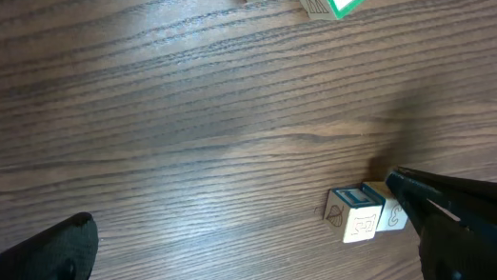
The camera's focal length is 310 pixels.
How far must the fingertips go to be at the pale wooden letter cube near (353, 210)? In centimeters, please. Tell me briefly.
Answer:
Looks like 15.5 cm.
Is the pale block near (393, 217) left or right of the robot hand? Answer in a sentence.
Answer:
I'd say right.
distance camera the pale block near (393, 217)
In centimeters, please. Tell me briefly.
Answer:
Roughly 24.6 cm from the viewpoint.
